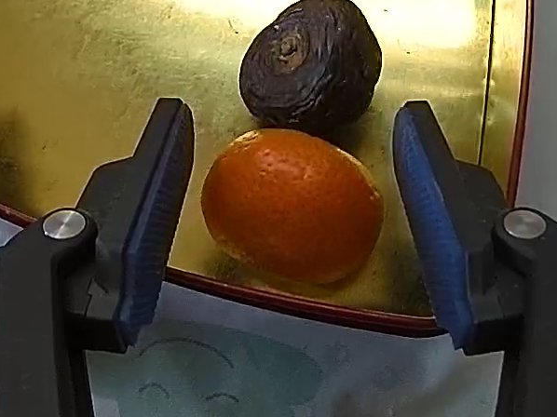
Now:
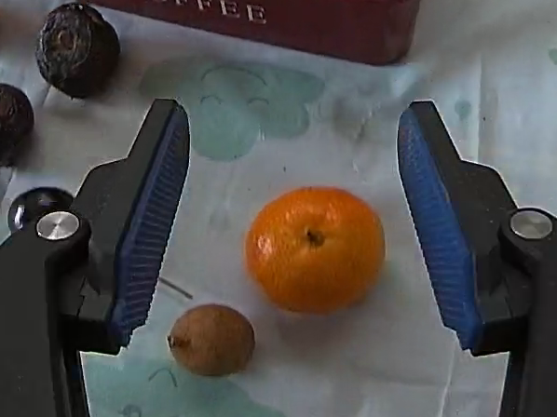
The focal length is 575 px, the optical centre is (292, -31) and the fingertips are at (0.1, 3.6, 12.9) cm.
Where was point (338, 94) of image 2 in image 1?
[343, 389]
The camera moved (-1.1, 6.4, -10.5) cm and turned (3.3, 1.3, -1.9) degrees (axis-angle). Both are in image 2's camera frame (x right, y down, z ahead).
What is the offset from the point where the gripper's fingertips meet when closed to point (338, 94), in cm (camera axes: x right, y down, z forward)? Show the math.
Match in image 1: (343, 389)
Lens distortion: too large to triangulate
Estimated depth ≈ 21.4 cm
Right of the camera = (x − centre x) × depth ÷ focal length = (338 − 292) × 21.4 ÷ 575 = 1.7 cm
Down from the camera = (y − centre y) × depth ÷ focal length = (94 − (-31)) × 21.4 ÷ 575 = 4.7 cm
From the fingertips = (right, down, depth) − fingertips = (1.7, 4.7, 21.4) − (0.1, 3.6, 12.9) = (1.6, 1.1, 8.5) cm
Would closing now pinch that exact spot? no
